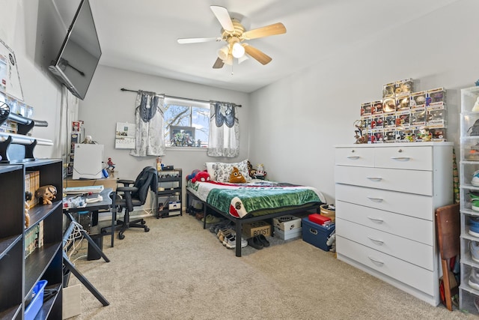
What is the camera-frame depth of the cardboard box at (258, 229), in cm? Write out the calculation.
Opposite edges: (242, 230), (271, 228)
Actual size across the view ≈ 39.2 cm
Size in the image = √((271 - 242)² + (230 - 228)²) = 29 px
Focal length ≈ 210 px
Distance = focal length · actual size / size in the image = 210 · 39.2 / 29 = 283.9 cm
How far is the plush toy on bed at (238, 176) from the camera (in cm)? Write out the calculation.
Opposite edges: (229, 180), (246, 180)
Actual size across the view ≈ 30.2 cm
Size in the image = 246 - 229 = 17 px
Distance = focal length · actual size / size in the image = 210 · 30.2 / 17 = 373.1 cm
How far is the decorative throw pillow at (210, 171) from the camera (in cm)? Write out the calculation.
Opposite edges: (212, 161), (211, 180)
Actual size across the view ≈ 34.3 cm
Size in the image = √((212 - 211)² + (180 - 161)²) = 19 px
Distance = focal length · actual size / size in the image = 210 · 34.3 / 19 = 379.1 cm
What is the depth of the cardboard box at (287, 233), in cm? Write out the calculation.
Opposite edges: (274, 233), (301, 233)
Actual size across the view ≈ 36.4 cm
Size in the image = 301 - 274 = 27 px
Distance = focal length · actual size / size in the image = 210 · 36.4 / 27 = 283.1 cm
